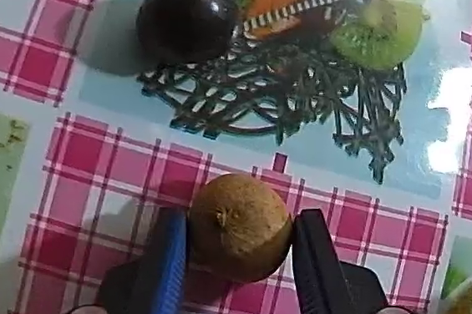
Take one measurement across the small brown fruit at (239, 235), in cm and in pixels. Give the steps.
Physical size ≈ 2.7 cm
Endpoints: (239, 173), (239, 284)
Size in pixels = 284 − 173 = 111 px
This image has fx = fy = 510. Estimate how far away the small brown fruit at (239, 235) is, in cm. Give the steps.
Depth = focal length × physical size ÷ size in pixels = 510 × 2.7 ÷ 111 = 12.4 cm
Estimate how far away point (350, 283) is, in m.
0.092
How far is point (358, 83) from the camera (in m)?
0.154
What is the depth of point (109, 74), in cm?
13.5
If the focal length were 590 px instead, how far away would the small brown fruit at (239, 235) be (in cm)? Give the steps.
Depth = focal length × physical size ÷ size in pixels = 590 × 2.7 ÷ 111 = 14.4 cm
